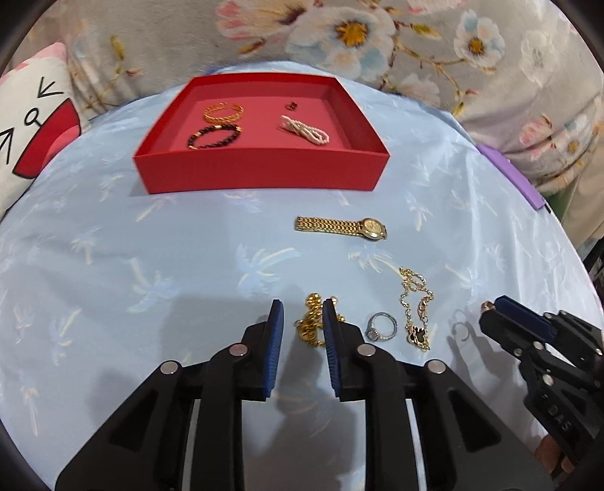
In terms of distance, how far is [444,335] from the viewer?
13.9cm

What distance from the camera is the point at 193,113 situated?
28.9cm

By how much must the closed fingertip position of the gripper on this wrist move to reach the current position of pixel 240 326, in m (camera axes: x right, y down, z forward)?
(-0.037, 0.014, 0.000)

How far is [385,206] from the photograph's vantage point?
224mm

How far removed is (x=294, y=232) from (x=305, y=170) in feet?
0.20

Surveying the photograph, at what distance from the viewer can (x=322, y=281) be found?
0.523ft

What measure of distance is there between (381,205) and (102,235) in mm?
273

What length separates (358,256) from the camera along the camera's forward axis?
0.18 metres

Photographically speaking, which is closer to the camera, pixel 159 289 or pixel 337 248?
pixel 159 289

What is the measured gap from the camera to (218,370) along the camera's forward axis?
0.215ft

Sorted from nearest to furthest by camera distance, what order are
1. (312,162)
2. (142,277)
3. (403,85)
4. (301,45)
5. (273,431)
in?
(273,431) < (142,277) < (312,162) < (301,45) < (403,85)

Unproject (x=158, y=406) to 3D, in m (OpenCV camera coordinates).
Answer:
(-0.042, 0.047, 0.046)

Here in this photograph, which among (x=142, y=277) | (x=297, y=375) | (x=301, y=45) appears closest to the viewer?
(x=297, y=375)

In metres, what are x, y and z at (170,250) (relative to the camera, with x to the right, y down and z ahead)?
(-0.101, 0.004, 0.158)

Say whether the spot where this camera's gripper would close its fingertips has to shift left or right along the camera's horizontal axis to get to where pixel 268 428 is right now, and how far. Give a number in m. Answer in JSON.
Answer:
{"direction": "left", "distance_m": 0.017}

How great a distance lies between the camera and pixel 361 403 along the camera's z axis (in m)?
0.11

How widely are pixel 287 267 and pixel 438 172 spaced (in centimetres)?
28.1

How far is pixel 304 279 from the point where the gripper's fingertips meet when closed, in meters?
0.03

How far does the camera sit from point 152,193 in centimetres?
19.4

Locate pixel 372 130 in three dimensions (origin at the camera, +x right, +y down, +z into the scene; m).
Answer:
(0.077, -0.126, 0.225)

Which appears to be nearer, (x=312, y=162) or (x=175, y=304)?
(x=175, y=304)

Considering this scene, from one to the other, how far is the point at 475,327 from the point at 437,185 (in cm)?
20.2

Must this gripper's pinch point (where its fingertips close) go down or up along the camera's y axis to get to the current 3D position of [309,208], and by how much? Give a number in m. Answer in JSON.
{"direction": "up", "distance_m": 0.068}

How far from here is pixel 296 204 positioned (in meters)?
0.21

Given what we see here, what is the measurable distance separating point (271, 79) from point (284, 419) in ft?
1.40

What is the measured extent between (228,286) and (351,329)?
89 millimetres

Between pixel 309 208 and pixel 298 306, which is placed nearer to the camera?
pixel 298 306
